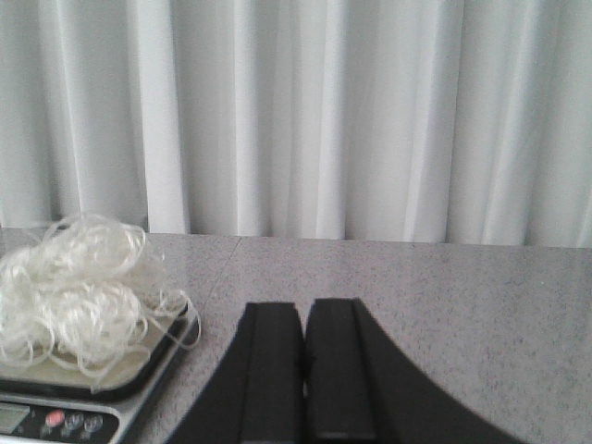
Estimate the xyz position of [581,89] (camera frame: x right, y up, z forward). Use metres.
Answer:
(0.412, 0.174, 0.657)

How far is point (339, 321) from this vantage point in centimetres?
9.9

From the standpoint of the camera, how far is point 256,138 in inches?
27.46

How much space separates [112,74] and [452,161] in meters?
0.55

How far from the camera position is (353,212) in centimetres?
74.0

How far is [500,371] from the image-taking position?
410mm

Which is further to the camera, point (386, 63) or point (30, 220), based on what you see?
point (30, 220)

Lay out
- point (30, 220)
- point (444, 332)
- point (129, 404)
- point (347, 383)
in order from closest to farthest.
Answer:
point (347, 383) < point (129, 404) < point (444, 332) < point (30, 220)

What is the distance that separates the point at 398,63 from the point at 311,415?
66.8cm

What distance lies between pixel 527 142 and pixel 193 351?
1.811ft

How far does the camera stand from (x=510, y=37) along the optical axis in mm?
637

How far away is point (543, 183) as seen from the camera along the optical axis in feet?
2.32

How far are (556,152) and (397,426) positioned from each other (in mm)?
742

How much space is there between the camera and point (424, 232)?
2.380 feet

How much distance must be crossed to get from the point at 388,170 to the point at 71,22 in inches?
20.40

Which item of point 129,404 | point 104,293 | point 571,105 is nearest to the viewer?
point 129,404

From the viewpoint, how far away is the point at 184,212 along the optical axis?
73.8 cm

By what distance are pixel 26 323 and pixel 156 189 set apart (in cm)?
38.9

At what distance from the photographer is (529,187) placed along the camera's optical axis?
2.291ft

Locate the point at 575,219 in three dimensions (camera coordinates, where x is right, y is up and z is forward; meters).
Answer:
(0.438, -0.013, 0.712)

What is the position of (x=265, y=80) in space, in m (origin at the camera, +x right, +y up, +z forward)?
(-0.042, 0.198, 0.689)

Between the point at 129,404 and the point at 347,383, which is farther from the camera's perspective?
the point at 129,404

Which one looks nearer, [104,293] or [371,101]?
[104,293]
